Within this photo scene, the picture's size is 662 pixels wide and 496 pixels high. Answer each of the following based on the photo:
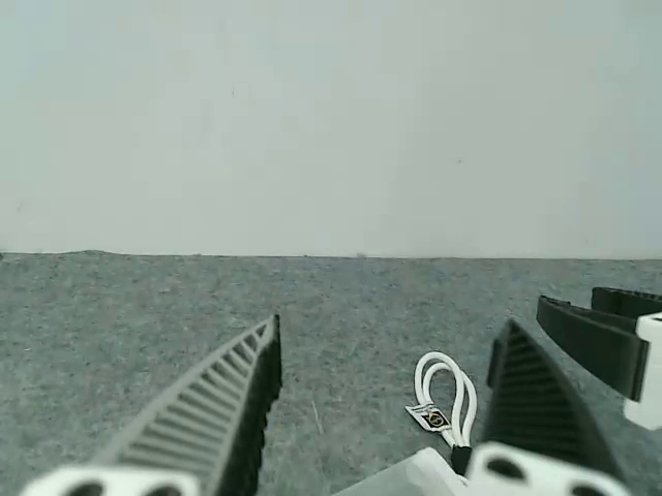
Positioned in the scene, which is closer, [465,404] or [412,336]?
[465,404]

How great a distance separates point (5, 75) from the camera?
41.3cm

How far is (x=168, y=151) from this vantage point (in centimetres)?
46.8

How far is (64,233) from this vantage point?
1.603ft

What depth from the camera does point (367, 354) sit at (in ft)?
1.227

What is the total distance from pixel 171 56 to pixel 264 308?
0.803 ft

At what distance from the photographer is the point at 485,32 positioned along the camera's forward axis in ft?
1.495

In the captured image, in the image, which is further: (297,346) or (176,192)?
(176,192)

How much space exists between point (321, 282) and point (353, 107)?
0.592 ft

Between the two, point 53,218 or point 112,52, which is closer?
point 112,52

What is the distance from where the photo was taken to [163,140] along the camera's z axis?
46.2cm

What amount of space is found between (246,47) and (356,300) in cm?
25.5

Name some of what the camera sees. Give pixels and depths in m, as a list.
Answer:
- pouch (413, 474): 0.291 m

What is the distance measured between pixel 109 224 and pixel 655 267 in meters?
0.631

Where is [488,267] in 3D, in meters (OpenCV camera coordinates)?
(0.173, 0.017, 0.511)

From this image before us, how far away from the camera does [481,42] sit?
18.12 inches

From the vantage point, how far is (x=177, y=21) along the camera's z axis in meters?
0.414

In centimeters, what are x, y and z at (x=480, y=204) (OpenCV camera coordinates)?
(17.7, -5.6, 55.0)
